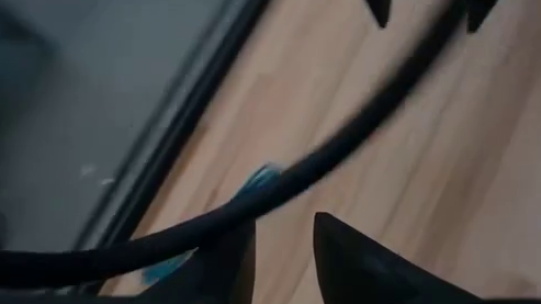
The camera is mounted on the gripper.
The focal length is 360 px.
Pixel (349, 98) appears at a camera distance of 33.5 cm.
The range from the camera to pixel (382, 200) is 28.2 cm.
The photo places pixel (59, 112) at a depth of 167.2 cm.
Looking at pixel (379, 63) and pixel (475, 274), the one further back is pixel (379, 63).
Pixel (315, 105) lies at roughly 34.6 cm from the camera.
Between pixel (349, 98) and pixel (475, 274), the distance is 17.7 cm.
